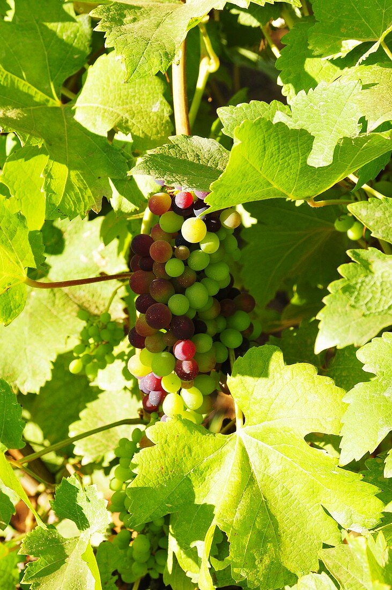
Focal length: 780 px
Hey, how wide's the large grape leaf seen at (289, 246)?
9.0 centimetres wide.
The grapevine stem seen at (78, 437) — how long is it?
I'd say 10.1 centimetres.
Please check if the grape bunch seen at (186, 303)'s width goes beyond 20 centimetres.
no
